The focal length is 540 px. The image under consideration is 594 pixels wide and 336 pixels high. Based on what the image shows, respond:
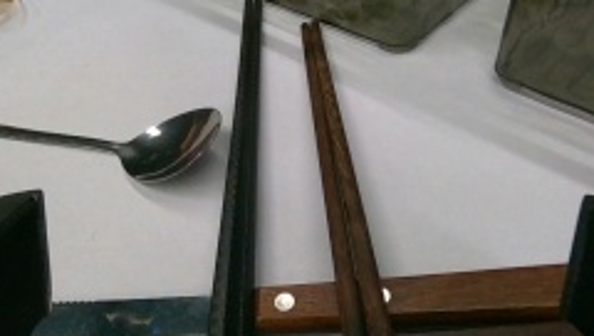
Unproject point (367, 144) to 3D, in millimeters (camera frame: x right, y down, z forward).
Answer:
(27, -9, 212)

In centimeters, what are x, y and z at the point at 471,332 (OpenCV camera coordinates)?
(4.6, 4.4, 14.7)

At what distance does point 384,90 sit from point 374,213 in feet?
0.220

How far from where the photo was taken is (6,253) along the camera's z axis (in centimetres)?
7.2

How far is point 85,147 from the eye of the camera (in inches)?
8.85

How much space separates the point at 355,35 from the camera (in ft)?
0.860

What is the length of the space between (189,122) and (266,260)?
0.214ft

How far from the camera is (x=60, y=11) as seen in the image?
0.312m

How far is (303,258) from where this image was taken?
7.02 inches

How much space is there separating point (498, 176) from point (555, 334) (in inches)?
2.58

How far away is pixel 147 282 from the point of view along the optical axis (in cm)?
17.5

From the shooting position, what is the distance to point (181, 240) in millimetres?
186

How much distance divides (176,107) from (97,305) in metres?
0.102

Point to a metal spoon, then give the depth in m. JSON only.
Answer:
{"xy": [159, 147], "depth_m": 0.207}

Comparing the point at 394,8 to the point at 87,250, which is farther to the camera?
the point at 394,8

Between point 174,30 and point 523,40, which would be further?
point 174,30

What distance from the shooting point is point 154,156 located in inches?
8.01

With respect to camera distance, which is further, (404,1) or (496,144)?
(404,1)
